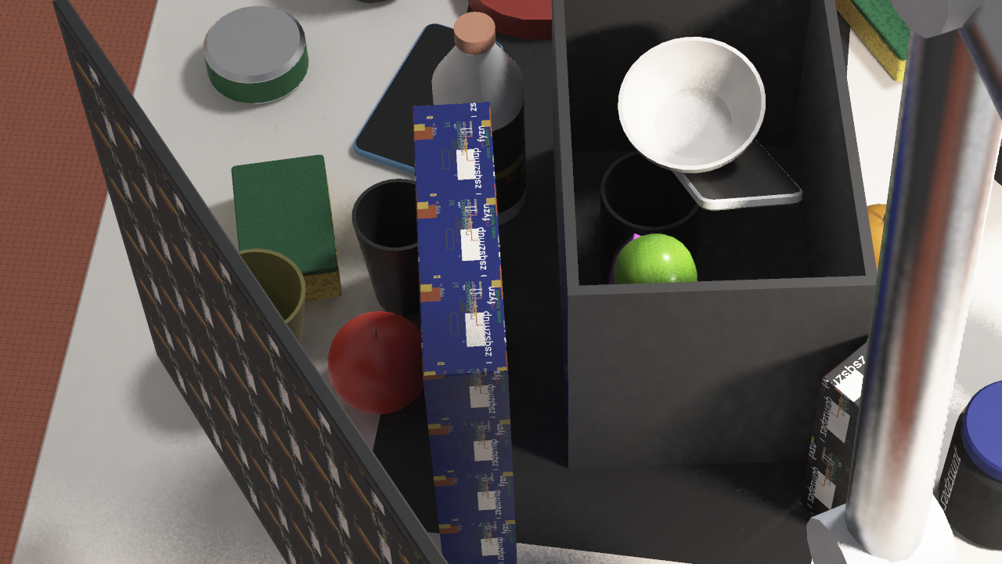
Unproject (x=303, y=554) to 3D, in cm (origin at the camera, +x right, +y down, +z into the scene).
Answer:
(-11.9, 16.4, 125.1)

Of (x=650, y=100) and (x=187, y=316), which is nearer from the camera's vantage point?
(x=187, y=316)

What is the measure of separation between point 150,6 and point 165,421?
1313 mm

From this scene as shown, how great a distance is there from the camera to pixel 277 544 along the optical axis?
4.358 ft

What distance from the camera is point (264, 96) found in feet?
5.64

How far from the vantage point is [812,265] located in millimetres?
1591

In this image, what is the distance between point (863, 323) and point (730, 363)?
95 mm

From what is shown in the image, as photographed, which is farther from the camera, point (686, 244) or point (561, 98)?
point (686, 244)

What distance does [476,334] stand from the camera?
126.3 centimetres

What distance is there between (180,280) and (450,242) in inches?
7.54

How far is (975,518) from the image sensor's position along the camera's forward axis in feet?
4.75

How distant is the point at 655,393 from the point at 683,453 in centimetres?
8.6

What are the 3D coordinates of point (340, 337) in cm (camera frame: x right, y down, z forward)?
(-11.7, 4.0, 152.0)

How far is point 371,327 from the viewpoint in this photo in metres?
1.51

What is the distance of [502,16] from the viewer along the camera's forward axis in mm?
1750

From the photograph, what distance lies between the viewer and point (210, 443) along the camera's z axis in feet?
5.06

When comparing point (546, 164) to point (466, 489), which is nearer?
point (466, 489)
